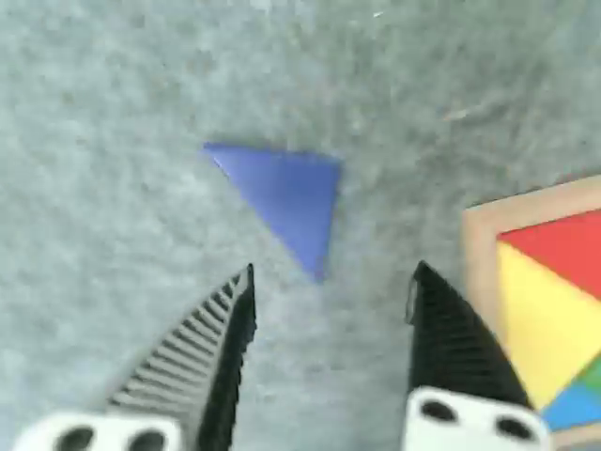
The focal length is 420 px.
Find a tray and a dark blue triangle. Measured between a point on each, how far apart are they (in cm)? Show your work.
Tray: at (481, 255), depth ≈ 15.9 cm
Dark blue triangle: at (286, 193), depth ≈ 15.7 cm
Offset in the image plane ≈ 7.6 cm
Depth offset = 15.9 - 15.7 = 0.2 cm
Straight-line distance = sqrt(offset in the image plane^2 + depth offset^2) = sqrt(7.6^2 + 0.2^2) = 7.6 cm
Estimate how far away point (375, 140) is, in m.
0.153
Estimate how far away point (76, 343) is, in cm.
17.5
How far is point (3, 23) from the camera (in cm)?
13.6
